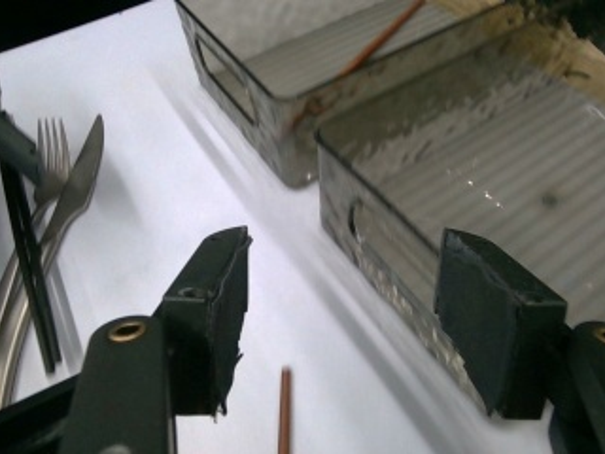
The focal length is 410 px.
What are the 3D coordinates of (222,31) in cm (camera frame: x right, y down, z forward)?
(-6.5, -15.8, 33.1)

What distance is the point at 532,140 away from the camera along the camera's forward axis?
29.0cm

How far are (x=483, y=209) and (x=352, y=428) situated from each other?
0.155 meters

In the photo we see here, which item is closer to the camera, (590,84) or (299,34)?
(590,84)

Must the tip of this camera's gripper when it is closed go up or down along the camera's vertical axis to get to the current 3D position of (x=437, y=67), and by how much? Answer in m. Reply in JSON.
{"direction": "up", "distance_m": 0.107}

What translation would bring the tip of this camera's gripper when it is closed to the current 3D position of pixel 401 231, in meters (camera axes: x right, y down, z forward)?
(0.033, -0.005, 0.059)

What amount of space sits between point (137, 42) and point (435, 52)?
28.5 cm

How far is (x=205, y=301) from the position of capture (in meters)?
0.070

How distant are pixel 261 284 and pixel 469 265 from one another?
16.7cm

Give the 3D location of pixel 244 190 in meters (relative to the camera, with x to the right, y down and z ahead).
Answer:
(-0.039, -0.025, 0.281)

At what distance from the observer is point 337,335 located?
8.70 inches

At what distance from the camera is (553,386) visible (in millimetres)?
71

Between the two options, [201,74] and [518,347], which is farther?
[201,74]

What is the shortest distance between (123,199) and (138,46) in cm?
18.5

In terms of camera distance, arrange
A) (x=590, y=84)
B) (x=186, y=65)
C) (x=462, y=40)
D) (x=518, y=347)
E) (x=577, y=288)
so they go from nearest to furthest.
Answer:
(x=518, y=347) → (x=577, y=288) → (x=462, y=40) → (x=590, y=84) → (x=186, y=65)

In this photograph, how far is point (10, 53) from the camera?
38.6 centimetres

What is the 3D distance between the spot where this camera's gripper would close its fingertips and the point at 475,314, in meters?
0.040

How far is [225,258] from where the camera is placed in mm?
86

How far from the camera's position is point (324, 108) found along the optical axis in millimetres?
230

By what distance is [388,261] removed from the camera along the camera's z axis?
0.201 metres

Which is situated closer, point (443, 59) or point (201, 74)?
point (443, 59)

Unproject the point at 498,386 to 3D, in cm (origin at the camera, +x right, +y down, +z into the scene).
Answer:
(3.6, 3.0, 7.6)

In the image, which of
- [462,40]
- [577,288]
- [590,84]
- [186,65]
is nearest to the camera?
[577,288]

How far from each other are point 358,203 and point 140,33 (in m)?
0.325

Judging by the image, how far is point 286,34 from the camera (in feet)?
1.200

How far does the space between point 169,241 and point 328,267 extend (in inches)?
4.05

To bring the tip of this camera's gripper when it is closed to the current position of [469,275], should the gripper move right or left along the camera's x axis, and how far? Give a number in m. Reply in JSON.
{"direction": "right", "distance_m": 0.027}
